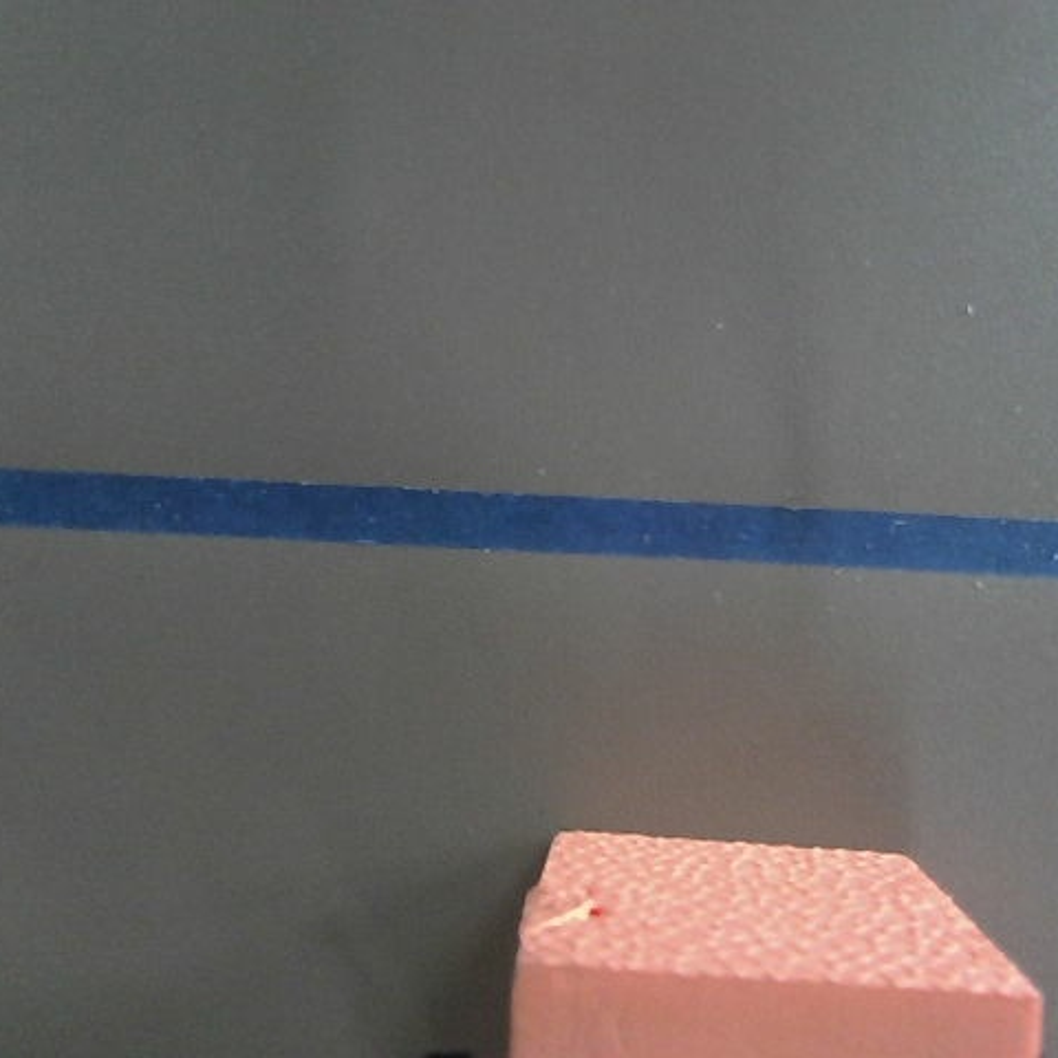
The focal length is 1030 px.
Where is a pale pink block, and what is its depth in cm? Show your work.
Pixel: (666, 946)
Opposite edges: (521, 944), (992, 944)
Span in pixels = 992 − 521 = 471 px
Real span ≈ 6.1 cm
Distance = focal length × real span ÷ span in pixels = 1030 × 6.1 ÷ 471 = 13.3 cm
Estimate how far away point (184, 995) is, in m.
0.17
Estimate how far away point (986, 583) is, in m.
0.18
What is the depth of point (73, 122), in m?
0.18
